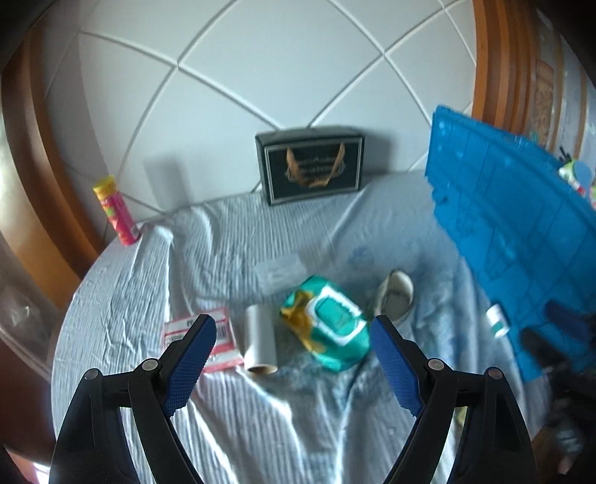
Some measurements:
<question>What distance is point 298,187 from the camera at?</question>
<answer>595 millimetres from the camera.</answer>
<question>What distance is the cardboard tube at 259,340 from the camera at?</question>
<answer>305 millimetres from the camera.</answer>
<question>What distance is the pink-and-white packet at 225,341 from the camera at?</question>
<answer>296 millimetres from the camera.</answer>
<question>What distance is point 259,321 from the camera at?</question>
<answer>326 millimetres from the camera.</answer>
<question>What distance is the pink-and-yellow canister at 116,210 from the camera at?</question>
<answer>471 millimetres from the camera.</answer>
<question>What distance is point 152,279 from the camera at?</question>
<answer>453 millimetres from the camera.</answer>
